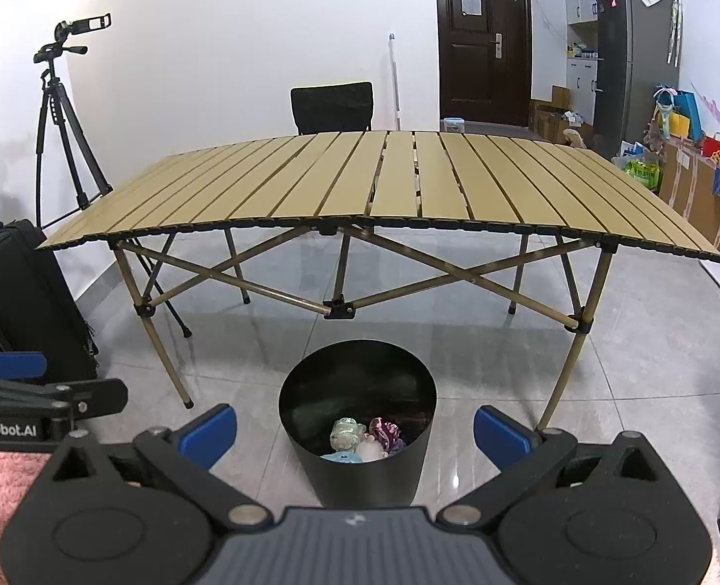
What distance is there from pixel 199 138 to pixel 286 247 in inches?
49.24

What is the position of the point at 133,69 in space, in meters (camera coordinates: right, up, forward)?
(-1.463, 1.504, 1.708)

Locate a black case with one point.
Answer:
(27, 301)

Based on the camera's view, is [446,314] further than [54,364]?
Yes

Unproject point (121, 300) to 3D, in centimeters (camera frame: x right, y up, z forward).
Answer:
(-92.6, -1.2, 120.4)

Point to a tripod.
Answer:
(62, 130)

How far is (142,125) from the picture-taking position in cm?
195.5

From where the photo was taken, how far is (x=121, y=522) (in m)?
0.04

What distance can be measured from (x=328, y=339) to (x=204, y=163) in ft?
1.79

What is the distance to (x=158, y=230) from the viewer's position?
45.0 cm

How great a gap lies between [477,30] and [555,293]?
11.932 feet

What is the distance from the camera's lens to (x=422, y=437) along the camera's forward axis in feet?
1.36

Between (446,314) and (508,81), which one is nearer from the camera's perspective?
(446,314)

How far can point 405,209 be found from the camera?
1.345ft

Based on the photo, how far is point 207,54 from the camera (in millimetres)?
1677

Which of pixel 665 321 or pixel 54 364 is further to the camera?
pixel 665 321

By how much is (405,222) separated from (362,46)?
1.76 meters

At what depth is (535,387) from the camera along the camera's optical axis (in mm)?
776

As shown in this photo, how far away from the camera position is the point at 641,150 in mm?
1876
